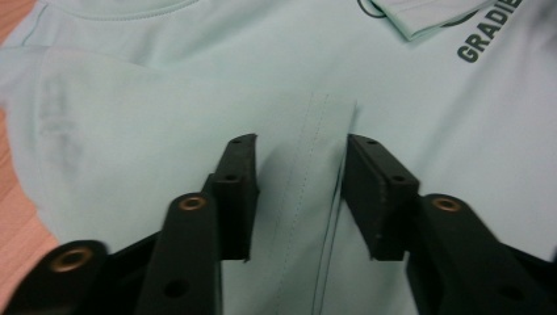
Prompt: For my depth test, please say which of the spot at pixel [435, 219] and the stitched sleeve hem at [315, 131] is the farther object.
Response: The stitched sleeve hem at [315, 131]

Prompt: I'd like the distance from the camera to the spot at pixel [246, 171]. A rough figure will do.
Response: 8 centimeters

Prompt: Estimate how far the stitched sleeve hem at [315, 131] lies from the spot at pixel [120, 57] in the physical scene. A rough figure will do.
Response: 9 centimeters

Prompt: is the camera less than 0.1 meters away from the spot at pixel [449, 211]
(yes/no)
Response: Yes

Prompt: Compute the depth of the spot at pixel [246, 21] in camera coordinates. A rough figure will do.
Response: 14 centimeters

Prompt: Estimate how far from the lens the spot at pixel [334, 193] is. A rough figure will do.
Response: 9 centimeters

